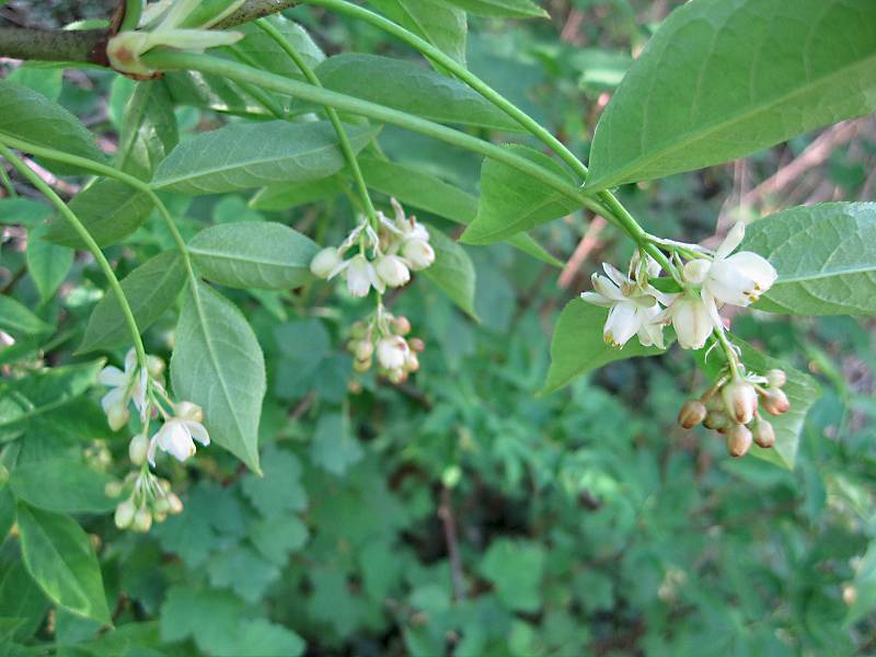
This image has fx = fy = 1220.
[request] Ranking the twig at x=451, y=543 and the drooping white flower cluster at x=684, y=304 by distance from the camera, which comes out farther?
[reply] The twig sits farther back.
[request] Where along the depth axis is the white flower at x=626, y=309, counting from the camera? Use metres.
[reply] Depth: 0.234 metres.
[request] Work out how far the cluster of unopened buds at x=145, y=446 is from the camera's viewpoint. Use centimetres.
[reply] Close to 26.1 centimetres.
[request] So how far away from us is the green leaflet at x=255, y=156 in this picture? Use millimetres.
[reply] It's roughly 245 millimetres from the lens.
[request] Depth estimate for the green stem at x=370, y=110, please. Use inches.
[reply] It's about 8.4 inches away.
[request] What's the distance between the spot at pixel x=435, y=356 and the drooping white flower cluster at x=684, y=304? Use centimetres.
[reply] roughly 34.1 centimetres
